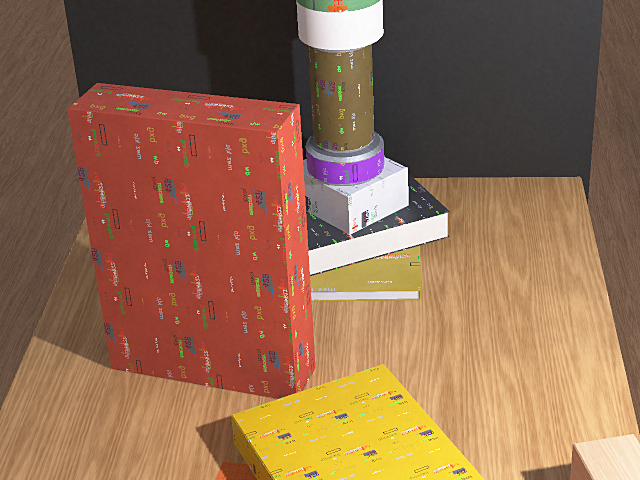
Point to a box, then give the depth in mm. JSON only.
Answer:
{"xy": [198, 235], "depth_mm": 1112}

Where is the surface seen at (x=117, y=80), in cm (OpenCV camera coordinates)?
(-24.3, -19.2, 149.6)

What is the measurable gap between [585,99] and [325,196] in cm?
35.0

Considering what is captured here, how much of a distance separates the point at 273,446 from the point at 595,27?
2.129 feet

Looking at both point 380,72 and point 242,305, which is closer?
point 242,305

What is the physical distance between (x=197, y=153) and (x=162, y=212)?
0.077m

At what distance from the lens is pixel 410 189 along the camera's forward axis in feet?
4.661

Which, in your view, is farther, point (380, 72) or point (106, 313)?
point (380, 72)

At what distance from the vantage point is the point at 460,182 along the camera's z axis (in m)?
1.524

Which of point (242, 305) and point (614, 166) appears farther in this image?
point (614, 166)

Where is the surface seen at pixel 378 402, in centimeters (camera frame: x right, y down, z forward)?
(5.3, 14.6, 112.0)

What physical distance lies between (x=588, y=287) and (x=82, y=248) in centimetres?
57.1

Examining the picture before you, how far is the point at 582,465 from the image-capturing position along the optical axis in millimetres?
1005

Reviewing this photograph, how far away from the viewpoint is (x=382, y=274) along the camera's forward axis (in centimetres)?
133.5

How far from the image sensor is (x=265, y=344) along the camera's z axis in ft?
3.783

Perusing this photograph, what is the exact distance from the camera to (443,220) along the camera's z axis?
137.9 cm

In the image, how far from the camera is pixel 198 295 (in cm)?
114.8

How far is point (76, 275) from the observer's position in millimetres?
1386
